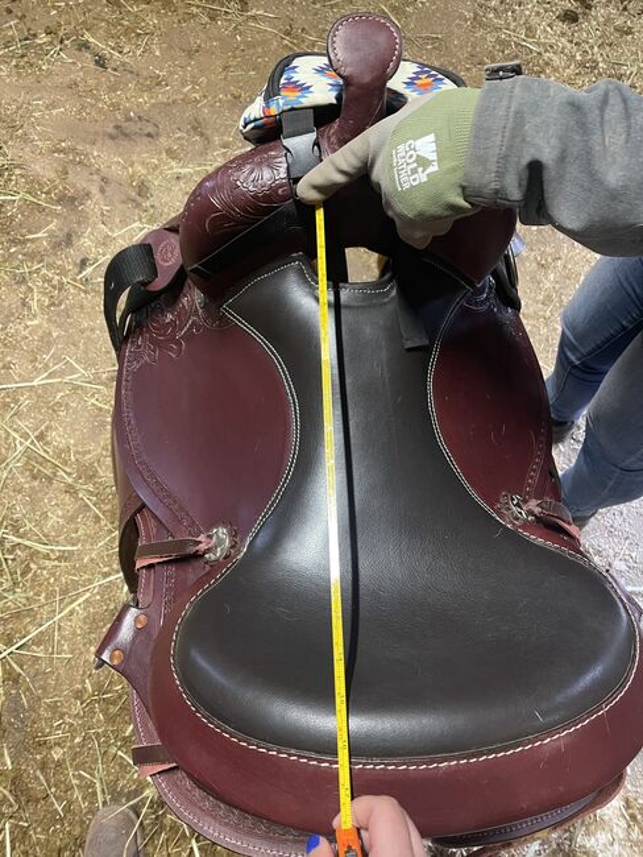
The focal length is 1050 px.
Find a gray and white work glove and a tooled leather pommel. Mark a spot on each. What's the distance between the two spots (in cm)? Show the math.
Gray and white work glove: pixel (409, 164), depth ≈ 73.7 cm
Tooled leather pommel: pixel (268, 164), depth ≈ 81.7 cm
Gap in the image plane ≈ 10.5 cm
Depth gap = 81.7 − 73.7 = 8.0 cm
Straight-line distance = √(gap in the image plane² + depth gap²) = √(10.5² + 8.0²) = 13.2 cm
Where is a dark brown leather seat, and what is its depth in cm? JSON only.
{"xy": [409, 564], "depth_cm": 78.7}
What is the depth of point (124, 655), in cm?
86.7
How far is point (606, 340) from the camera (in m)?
1.129
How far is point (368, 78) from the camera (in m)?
0.777
